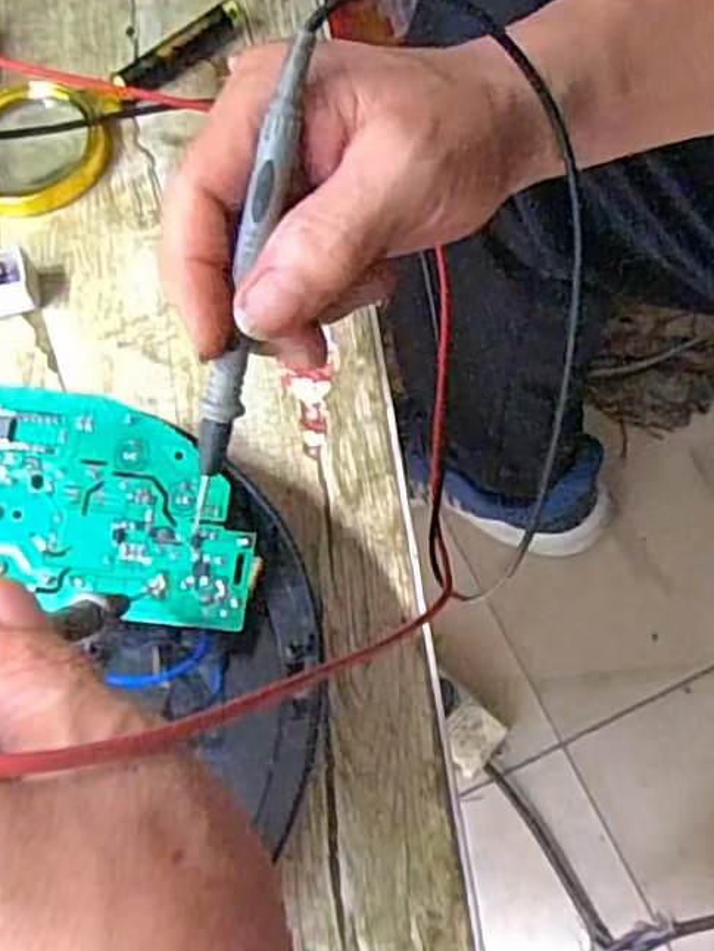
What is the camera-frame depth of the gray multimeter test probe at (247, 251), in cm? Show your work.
Edges: (308, 23), (192, 533)
Actual size across the view ≈ 15.1 cm
Size in pixels = √((308 - 192)² + (533 - 23)²) = 523 px
Focal length ≈ 910 px
Distance = focal length × actual size / size in pixels = 910 × 15.1 / 523 = 26.3 cm
